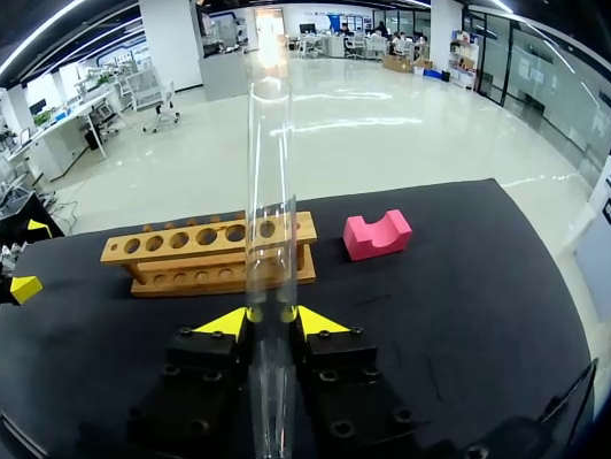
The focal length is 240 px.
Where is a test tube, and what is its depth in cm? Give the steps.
Position in the image: (271, 269)
Edges: (246, 274), (295, 274)
Span in pixels = 295 - 246 = 49 px
Actual span ~ 2.0 cm
Depth = focal length * actual span / span in pixels = 240 * 2.0 / 49 = 9.8 cm
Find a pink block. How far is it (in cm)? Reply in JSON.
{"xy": [386, 236], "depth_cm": 29.0}
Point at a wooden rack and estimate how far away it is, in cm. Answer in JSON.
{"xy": [176, 250], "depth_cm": 22.2}
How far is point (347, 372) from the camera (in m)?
0.066
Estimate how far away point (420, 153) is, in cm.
200.3
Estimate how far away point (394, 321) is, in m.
0.232
